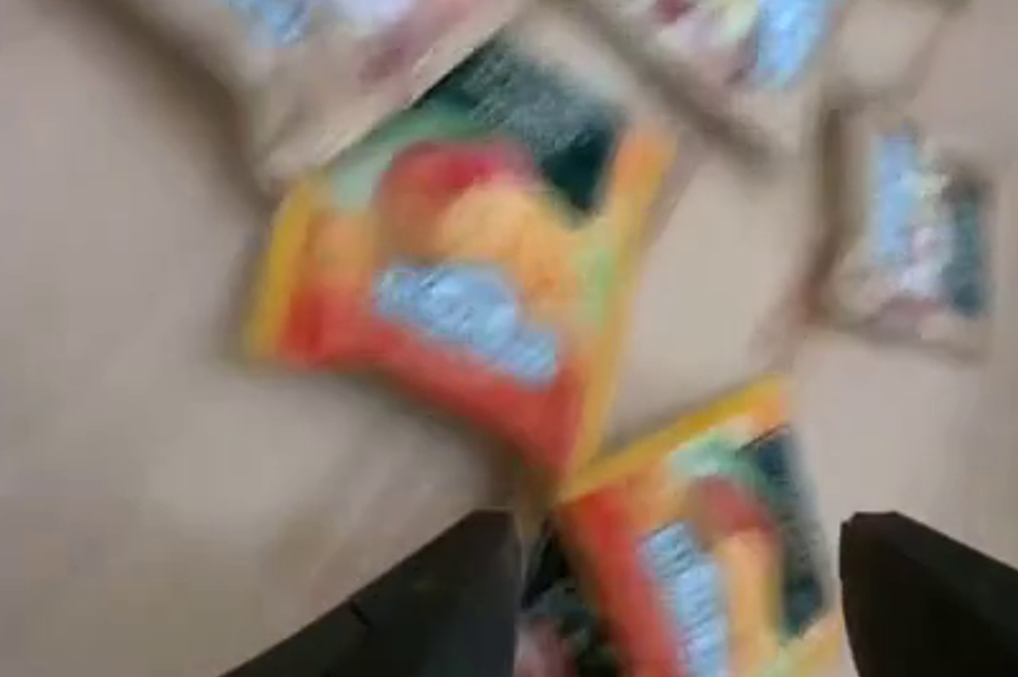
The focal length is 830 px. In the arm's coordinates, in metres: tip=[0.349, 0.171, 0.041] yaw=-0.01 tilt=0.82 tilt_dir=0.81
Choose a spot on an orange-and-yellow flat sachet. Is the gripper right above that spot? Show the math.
Orange-and-yellow flat sachet: pixel (701, 573)
Going straight down, the gripper lands at: (549, 535)
Offset right in the image: about 0.032 m
Offset up in the image: about -0.007 m
Image right, in the arm's axes = (cos(yaw), sin(yaw)) = (cos(-0.01), sin(-0.01)) = (1.000, -0.010)
Image up, in the arm's axes = (-sin(yaw), cos(yaw)) = (0.010, 1.000)
Move = offset right * image right + offset up * image up = 0.032 * (1.000, -0.010) + (-0.007) * (0.010, 1.000) = (0.032, -0.007) m
New position = tip + move = (0.349, 0.171) + (0.032, -0.007) = (0.381, 0.164) m
Distance to move = sqrt(0.032^2 + (-0.007)^2) = 0.033 m
Lined up (within 0.02 m)? 0.033 >= 0.02, so no
